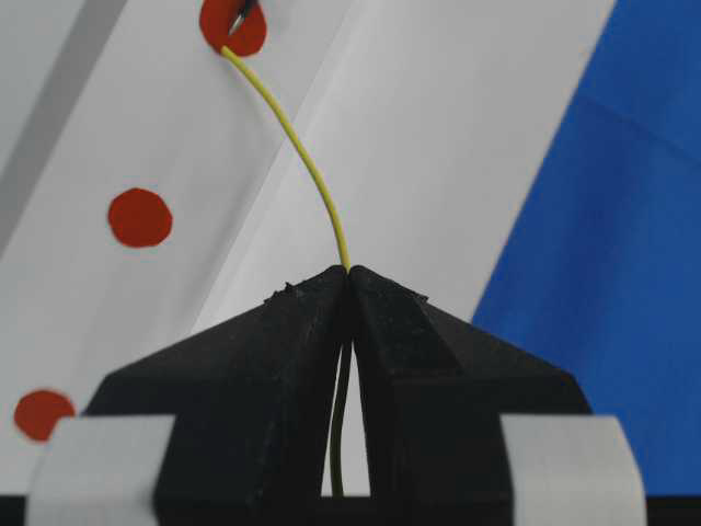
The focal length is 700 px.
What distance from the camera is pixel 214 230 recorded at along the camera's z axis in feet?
0.634

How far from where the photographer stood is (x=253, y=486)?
0.062m

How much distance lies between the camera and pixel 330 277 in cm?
14.9

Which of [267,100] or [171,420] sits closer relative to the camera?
[171,420]

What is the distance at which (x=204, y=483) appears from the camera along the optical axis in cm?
6.2

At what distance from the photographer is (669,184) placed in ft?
0.828

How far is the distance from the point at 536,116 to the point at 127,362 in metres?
0.152

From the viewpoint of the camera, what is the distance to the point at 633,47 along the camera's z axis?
0.243 m

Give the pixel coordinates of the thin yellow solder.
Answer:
[307,163]

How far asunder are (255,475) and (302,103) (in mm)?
161

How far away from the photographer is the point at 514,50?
0.230 metres

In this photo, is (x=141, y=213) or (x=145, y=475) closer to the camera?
(x=145, y=475)

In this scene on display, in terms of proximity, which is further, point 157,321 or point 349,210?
point 349,210

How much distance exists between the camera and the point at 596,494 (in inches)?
2.44

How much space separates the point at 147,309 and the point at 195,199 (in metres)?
0.033

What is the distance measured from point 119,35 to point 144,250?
2.25 inches

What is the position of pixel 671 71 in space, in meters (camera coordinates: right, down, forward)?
(0.119, -0.067, 0.248)

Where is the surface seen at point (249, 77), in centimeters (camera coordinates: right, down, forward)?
(-2.3, -4.6, 17.8)
